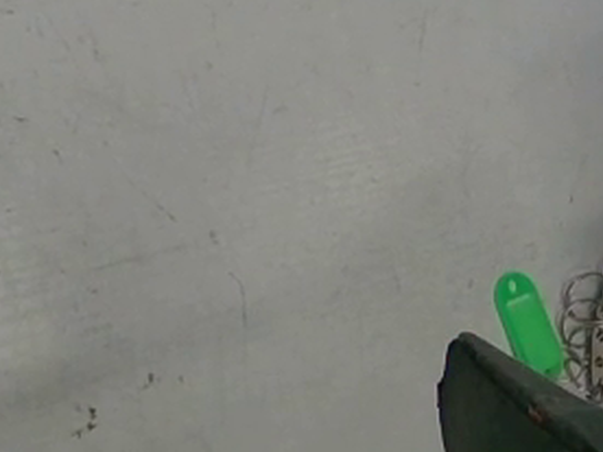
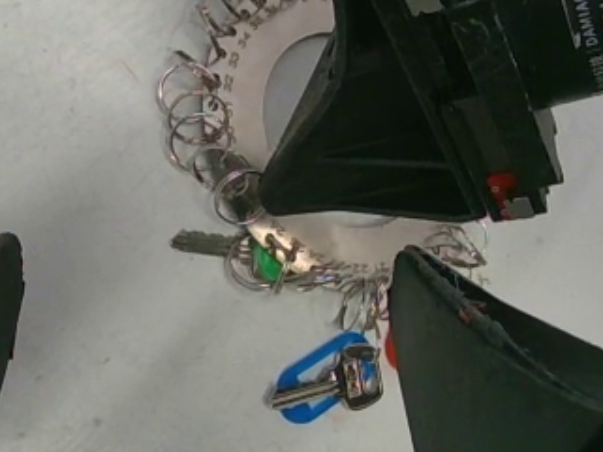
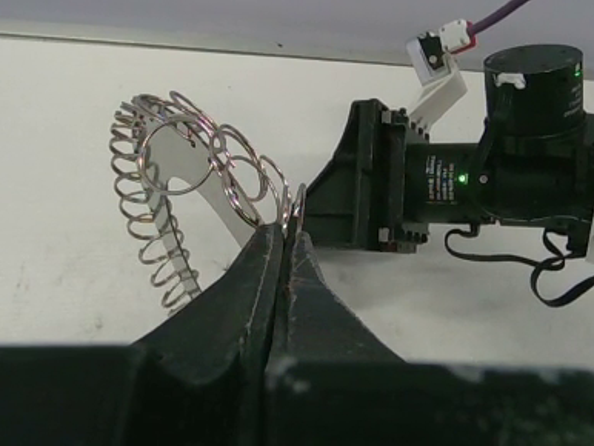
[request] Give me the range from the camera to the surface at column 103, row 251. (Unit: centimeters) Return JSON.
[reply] {"estimate_cm": 44.8}
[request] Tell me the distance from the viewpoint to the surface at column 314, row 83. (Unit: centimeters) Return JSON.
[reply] {"estimate_cm": 61.1}
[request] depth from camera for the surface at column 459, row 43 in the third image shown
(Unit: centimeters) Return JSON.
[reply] {"estimate_cm": 38.8}
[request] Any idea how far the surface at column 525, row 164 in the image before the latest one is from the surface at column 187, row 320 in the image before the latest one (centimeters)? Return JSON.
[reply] {"estimate_cm": 13.5}
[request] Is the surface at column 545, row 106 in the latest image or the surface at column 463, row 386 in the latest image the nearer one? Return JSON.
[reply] {"estimate": "surface at column 463, row 386 in the latest image"}
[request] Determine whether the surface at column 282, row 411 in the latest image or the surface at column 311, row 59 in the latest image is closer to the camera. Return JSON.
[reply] {"estimate": "surface at column 282, row 411 in the latest image"}
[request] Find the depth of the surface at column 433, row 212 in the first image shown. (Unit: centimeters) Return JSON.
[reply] {"estimate_cm": 36.5}
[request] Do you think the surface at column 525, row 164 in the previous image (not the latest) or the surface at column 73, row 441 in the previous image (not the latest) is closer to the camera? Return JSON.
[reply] {"estimate": "surface at column 525, row 164 in the previous image (not the latest)"}
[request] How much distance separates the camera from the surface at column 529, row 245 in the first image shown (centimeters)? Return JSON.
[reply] {"estimate_cm": 38.5}
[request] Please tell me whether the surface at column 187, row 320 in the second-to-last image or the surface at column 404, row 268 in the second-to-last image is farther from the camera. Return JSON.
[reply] {"estimate": "surface at column 187, row 320 in the second-to-last image"}
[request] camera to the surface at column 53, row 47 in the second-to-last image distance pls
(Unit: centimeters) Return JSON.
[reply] {"estimate_cm": 25.5}
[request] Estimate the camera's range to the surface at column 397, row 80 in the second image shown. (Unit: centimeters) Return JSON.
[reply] {"estimate_cm": 19.0}
